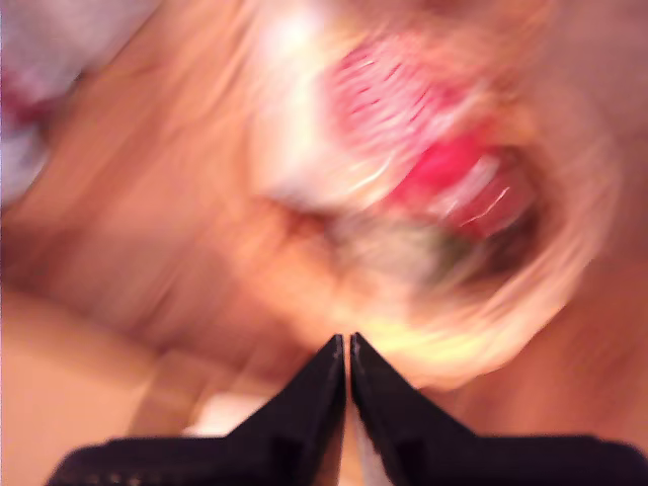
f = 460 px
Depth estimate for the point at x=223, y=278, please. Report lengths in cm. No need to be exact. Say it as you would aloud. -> thirty-six centimetres
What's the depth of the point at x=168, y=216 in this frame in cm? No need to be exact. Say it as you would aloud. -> thirty-nine centimetres
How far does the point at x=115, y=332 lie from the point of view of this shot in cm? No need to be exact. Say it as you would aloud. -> thirty-five centimetres
